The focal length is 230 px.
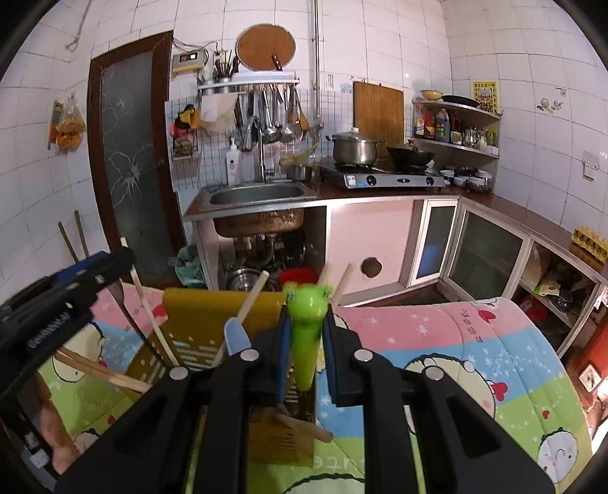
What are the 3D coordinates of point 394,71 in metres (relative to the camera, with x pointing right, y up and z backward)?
(0.673, 1.335, -1.285)

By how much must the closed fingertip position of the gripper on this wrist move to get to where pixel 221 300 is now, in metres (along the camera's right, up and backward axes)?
(-0.064, -0.002, -0.037)

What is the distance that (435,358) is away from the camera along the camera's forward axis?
0.259 meters

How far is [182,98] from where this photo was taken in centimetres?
104.0

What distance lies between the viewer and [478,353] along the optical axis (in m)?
0.249

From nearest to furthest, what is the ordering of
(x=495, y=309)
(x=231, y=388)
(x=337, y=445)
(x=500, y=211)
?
1. (x=231, y=388)
2. (x=337, y=445)
3. (x=495, y=309)
4. (x=500, y=211)

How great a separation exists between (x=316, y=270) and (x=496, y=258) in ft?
3.511

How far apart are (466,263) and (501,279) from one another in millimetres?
293

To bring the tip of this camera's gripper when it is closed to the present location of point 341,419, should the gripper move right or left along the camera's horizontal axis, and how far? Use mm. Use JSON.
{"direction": "right", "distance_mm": 39}

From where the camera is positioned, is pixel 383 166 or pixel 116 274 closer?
pixel 116 274

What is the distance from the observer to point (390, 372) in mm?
68

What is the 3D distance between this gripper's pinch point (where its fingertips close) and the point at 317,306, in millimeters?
20

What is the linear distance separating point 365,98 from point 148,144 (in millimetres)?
1457

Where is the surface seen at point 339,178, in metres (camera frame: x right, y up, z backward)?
(0.166, 0.344, -1.094)

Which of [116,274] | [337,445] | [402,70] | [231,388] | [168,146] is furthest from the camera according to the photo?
[402,70]

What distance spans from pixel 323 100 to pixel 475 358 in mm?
1512

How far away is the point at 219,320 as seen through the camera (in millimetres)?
167

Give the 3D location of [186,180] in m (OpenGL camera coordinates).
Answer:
(-0.733, 0.430, -1.278)

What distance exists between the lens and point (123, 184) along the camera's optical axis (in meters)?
1.165

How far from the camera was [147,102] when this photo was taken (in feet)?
3.216

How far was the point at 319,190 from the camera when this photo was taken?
44.05 inches

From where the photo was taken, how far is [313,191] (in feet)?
3.613

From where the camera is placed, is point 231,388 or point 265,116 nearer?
point 231,388

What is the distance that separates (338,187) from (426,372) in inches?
46.33

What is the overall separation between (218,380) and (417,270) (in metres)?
1.516

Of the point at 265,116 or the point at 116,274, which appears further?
the point at 265,116

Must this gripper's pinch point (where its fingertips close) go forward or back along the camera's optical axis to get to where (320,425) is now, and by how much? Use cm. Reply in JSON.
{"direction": "forward", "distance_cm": 7.3}
